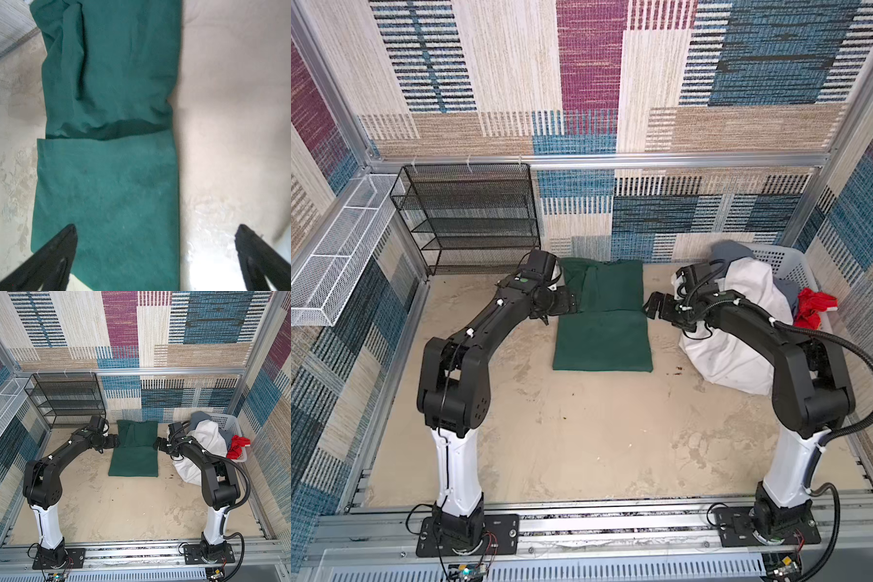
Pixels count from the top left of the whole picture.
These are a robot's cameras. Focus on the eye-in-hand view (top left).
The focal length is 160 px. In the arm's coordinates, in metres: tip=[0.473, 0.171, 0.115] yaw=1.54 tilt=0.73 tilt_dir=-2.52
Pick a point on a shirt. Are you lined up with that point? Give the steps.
Shirt: at (108, 176)
Spot straight below the gripper: (196, 200)
Error right in the picture ≈ -0.106 m
Error up in the picture ≈ 0.022 m
Picture right, in the arm's axes = (cos(yaw), sin(yaw)) = (cos(1.54), sin(1.54)) = (0.031, 1.000)
Picture up, in the arm's axes = (-sin(yaw), cos(yaw)) = (-1.000, 0.031)
Move = error right * picture right + error up * picture up = -0.106 * (0.031, 1.000) + 0.022 * (-1.000, 0.031) = (-0.025, -0.105) m
New position = tip + move = (0.473, 0.171) + (-0.025, -0.105) = (0.448, 0.066) m
Length of the move = sqrt((-0.025)^2 + (-0.105)^2) = 0.108 m
Lined up (within 0.02 m)? 0.108 >= 0.02, so no
